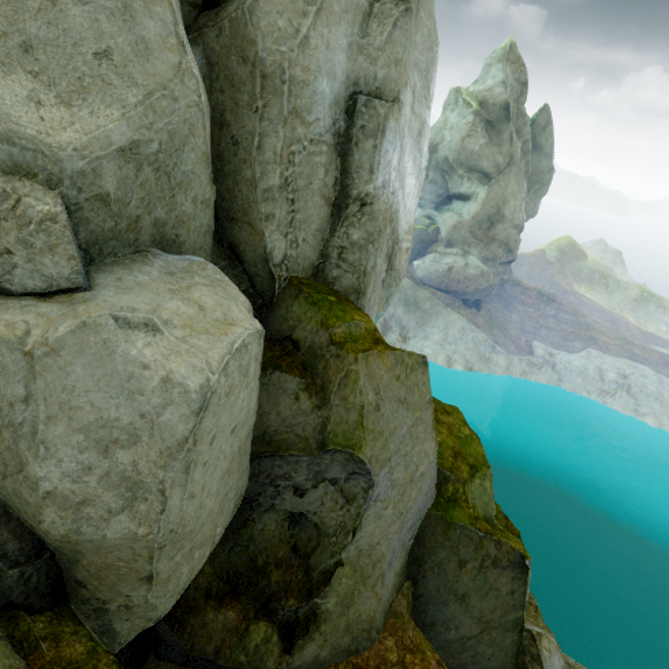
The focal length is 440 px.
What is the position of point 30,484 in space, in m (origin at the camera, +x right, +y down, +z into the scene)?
(-3.69, 1.82, 5.56)

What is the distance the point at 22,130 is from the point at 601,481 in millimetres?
44845

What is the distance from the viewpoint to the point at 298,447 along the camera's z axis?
9.57 metres

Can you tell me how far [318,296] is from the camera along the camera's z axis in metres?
10.5

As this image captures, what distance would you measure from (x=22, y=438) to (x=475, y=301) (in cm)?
4959

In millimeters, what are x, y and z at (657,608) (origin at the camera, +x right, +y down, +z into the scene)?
(25508, 21545, 33881)

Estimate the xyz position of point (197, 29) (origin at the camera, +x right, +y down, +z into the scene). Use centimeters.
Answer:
(-279, -625, 891)

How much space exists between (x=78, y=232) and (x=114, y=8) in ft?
11.3

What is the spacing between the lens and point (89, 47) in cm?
643

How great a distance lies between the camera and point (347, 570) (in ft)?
33.3

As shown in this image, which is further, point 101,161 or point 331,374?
point 331,374

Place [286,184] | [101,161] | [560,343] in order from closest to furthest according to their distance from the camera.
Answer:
[101,161] < [286,184] < [560,343]

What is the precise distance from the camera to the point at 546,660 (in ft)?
49.9

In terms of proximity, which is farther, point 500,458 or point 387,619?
point 500,458

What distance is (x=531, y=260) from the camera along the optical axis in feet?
237

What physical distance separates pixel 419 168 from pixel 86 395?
40.2ft

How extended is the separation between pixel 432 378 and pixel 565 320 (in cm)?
2466

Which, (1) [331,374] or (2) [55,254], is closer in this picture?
(2) [55,254]

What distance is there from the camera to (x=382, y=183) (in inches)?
462

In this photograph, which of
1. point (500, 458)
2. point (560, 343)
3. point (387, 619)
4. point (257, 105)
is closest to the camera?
point (257, 105)

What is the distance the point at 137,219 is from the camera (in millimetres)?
7224

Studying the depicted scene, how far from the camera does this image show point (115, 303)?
5.96 meters

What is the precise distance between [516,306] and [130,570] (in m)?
56.3
